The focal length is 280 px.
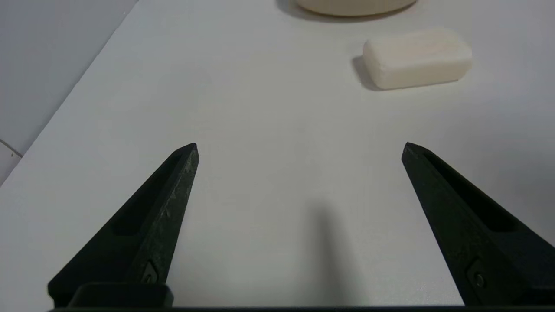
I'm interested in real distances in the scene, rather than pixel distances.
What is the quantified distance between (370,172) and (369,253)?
0.061m

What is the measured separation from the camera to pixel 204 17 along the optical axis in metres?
0.415

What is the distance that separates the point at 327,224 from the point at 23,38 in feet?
1.114

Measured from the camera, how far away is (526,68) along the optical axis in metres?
0.257

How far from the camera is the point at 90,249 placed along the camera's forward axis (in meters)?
0.068

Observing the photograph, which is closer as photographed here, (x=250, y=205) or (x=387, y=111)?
(x=250, y=205)

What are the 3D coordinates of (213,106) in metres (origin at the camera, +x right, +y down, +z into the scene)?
(-0.061, -0.047, 0.278)

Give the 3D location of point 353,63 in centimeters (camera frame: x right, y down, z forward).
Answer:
(8.3, -9.5, 29.4)

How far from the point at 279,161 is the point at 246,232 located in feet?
0.204

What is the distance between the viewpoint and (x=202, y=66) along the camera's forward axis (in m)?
0.327

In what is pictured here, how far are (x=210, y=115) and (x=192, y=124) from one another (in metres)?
0.019

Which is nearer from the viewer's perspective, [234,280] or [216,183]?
[234,280]

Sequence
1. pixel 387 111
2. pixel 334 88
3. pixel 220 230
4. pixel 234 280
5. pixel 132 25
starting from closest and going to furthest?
pixel 234 280 < pixel 220 230 < pixel 387 111 < pixel 334 88 < pixel 132 25

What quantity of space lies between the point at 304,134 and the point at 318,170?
4.0 cm

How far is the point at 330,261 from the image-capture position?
16.8cm

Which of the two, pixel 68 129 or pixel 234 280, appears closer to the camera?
pixel 234 280

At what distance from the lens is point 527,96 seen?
0.234 metres

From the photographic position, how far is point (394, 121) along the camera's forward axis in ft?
0.767

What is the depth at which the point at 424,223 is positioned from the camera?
0.576 feet

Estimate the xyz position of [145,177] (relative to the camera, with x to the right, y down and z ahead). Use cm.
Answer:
(-10.6, 1.9, 22.9)

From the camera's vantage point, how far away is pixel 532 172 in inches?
7.42

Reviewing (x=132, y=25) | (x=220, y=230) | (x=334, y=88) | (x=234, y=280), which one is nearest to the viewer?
(x=234, y=280)

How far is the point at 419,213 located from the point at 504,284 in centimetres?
12.0
